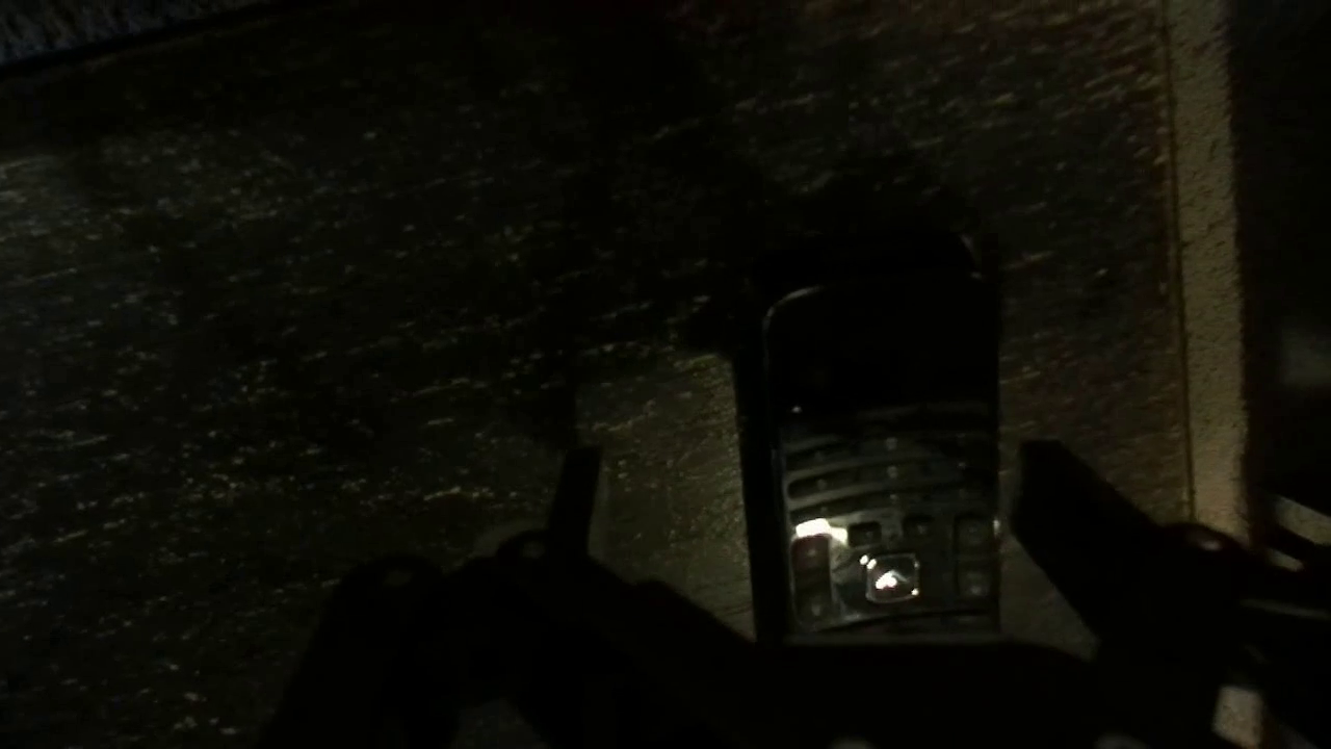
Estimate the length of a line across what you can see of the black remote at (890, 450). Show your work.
Actual size ≈ 5.3 cm
Opposite edges: (745, 457), (996, 446)
Apparent size = √((996 - 745)² + (457 - 446)²) = 251 px
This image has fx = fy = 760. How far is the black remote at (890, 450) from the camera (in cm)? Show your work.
Depth = focal length × actual size / apparent size = 760 × 5.3 / 251 = 16.0 cm
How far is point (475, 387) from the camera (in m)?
0.175
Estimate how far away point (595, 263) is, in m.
0.170
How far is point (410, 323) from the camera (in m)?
0.170
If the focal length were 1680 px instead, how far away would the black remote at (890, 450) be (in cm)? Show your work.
Depth = focal length × actual size / apparent size = 1680 × 5.3 / 251 = 35.5 cm
